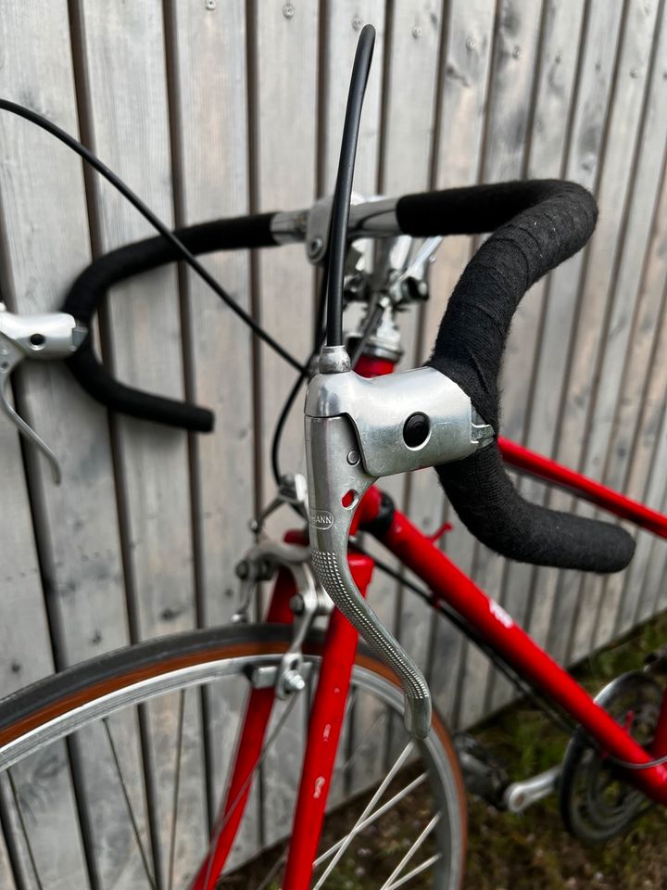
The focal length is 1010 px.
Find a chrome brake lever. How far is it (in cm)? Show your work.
Location: (367, 455)
Edge pixels: (378, 377), (409, 731)
Size in pixels = √((409 - 378)² + (731 - 377)²) = 355 px
Actual size ≈ 13.1 cm
Depth = focal length · actual size / size in pixels = 1010 · 13.1 / 355 = 37.3 cm
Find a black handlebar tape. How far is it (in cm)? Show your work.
Location: (480, 352)
Edge pixels: (488, 185), (530, 561)
Size in pixels = √((530 - 488)² + (561 - 185)²) = 378 px
Actual size ≈ 14.9 cm
Depth = focal length · actual size / size in pixels = 1010 · 14.9 / 378 = 39.8 cm
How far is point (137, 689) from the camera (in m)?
0.492
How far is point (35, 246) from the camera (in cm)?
54.6
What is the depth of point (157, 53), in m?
0.553
